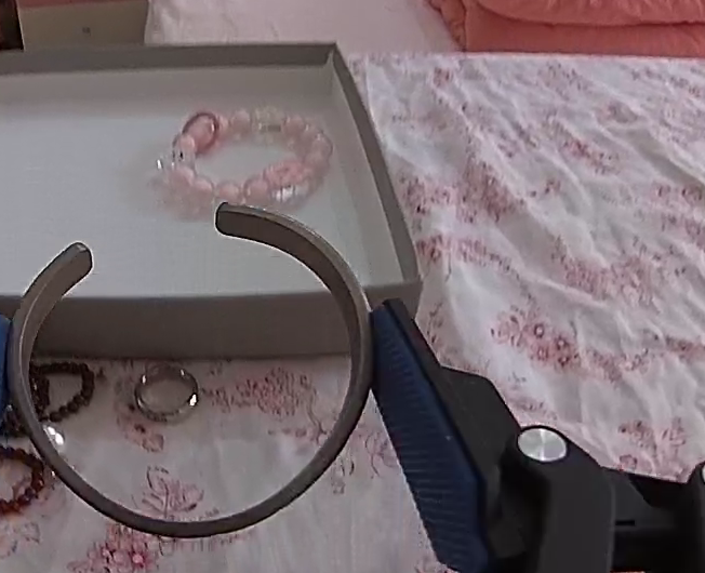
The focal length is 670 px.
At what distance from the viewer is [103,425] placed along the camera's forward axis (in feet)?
0.692

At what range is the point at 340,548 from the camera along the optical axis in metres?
0.190

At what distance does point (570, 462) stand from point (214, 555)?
0.133m

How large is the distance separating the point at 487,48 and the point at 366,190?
3.168ft

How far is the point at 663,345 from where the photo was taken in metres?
0.259

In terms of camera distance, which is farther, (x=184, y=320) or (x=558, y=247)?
(x=558, y=247)

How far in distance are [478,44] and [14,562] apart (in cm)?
115.7

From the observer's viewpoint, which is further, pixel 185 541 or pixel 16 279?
pixel 16 279

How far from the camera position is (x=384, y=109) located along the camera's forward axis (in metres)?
0.385

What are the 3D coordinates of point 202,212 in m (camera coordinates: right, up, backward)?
(-0.068, 0.033, -0.296)

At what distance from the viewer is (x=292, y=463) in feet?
0.689

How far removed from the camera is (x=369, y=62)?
16.83 inches

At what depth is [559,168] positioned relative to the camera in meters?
0.350

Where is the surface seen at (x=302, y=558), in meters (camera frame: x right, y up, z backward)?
(-0.011, -0.081, -0.187)

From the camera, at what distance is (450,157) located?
0.348 m

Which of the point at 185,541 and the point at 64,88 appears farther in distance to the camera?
the point at 64,88

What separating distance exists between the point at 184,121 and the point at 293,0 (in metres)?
1.088

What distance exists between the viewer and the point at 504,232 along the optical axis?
1.003ft

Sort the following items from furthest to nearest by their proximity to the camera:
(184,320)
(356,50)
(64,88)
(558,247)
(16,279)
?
(356,50) > (64,88) > (558,247) > (16,279) > (184,320)

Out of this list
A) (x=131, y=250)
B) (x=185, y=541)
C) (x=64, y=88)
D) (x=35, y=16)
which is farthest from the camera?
(x=35, y=16)

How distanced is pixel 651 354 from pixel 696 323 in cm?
3.4

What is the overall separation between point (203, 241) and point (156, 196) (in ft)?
0.135

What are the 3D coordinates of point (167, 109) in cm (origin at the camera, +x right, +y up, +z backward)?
(-10.4, 9.9, -35.6)
